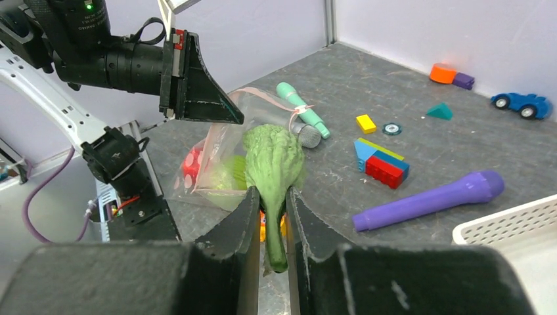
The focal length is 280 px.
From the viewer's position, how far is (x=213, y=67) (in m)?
0.88

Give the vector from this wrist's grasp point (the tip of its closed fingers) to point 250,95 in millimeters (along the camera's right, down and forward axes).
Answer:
(-34, -102, 236)

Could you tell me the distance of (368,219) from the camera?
433 millimetres

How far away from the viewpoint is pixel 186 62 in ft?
1.03

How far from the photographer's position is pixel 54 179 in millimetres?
694

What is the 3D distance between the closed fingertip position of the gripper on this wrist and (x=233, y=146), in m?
0.27

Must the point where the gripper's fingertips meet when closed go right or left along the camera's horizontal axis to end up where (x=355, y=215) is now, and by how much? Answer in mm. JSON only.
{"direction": "right", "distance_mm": 124}

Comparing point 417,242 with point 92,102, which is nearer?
point 417,242

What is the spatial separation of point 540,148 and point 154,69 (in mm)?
635

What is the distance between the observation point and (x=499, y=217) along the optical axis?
13.29 inches

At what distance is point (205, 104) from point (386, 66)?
625 millimetres

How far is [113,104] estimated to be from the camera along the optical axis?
2.581 ft

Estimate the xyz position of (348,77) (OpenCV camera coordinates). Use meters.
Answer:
(0.200, -0.228, 0.793)

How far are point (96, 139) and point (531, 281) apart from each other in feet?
2.24

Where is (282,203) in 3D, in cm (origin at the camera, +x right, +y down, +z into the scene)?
(0.2, 2.1, 13.0)

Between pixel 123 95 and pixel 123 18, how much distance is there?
20.0 centimetres

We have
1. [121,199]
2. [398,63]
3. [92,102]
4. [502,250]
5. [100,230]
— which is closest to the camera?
[502,250]

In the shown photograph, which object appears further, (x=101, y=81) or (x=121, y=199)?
(x=121, y=199)

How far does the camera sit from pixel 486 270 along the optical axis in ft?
0.10

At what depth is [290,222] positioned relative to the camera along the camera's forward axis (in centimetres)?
9.5

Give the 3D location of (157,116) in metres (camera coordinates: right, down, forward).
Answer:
(-0.368, -0.129, 0.869)

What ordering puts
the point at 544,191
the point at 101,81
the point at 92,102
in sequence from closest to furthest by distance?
the point at 101,81 → the point at 544,191 → the point at 92,102

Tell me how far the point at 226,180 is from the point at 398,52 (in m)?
0.67

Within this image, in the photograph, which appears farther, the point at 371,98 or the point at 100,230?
the point at 371,98

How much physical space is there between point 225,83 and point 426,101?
1.945 feet

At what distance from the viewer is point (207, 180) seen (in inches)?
16.30

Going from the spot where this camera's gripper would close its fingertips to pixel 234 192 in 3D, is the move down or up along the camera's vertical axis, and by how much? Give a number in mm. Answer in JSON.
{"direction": "down", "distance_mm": 34}
